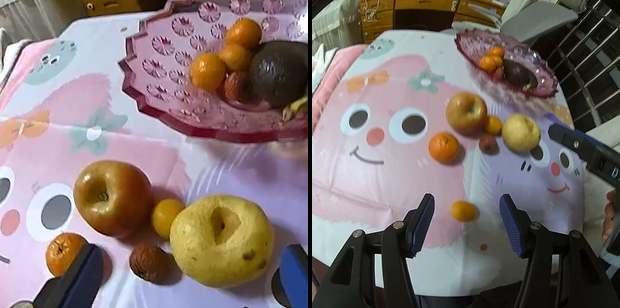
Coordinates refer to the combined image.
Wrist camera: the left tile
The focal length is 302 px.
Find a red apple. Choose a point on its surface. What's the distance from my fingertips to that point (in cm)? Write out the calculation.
Where the fingertips would meet: at (194, 251), depth ≈ 12.9 cm
Red apple: at (111, 199), depth ≈ 22.8 cm
Forward = object depth − fingertip depth = 22.8 − 12.9 = 9.9 cm
Right of the fingertips ≈ -6.3 cm
Down from the fingertips ≈ -1.2 cm
Distance = √(forward² + right² + down²) = √(9.9² + (-6.3)² + (-1.2)²) = 11.8 cm
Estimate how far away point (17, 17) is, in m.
1.32
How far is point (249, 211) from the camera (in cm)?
19.7
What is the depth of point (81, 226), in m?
0.28
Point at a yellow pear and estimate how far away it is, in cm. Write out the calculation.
Location: (222, 240)
Edge pixels: (173, 257), (271, 224)
Size in pixels = √((271 − 173)² + (257 − 224)²) = 103 px
Real size ≈ 6.8 cm
Distance from the camera = focal length × real size ÷ size in pixels = 302 × 6.8 ÷ 103 = 19.9 cm
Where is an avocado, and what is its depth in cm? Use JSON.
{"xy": [276, 75], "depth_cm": 26.3}
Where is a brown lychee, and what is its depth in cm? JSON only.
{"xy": [149, 263], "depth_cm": 22.0}
